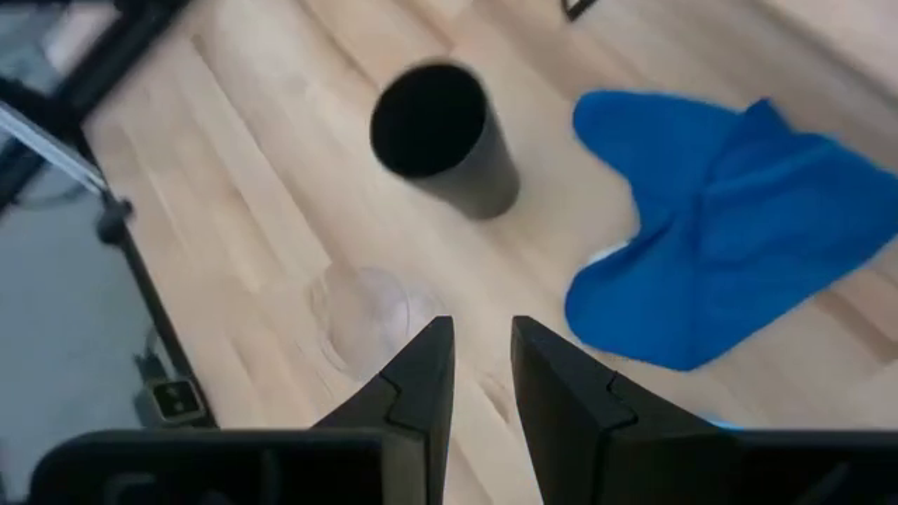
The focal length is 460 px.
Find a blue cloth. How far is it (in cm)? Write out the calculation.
Pixel: (768, 208)
Edges: (728, 349), (738, 112)
Size in the image = sqrt((738 - 728)^2 + (349 - 112)^2) = 237 px
Physical size: about 16.6 cm
Distance = focal length * physical size / size in the image = 460 * 16.6 / 237 = 32.2 cm
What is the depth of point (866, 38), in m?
0.184
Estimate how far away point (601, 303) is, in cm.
33.2
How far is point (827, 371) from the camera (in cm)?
28.8
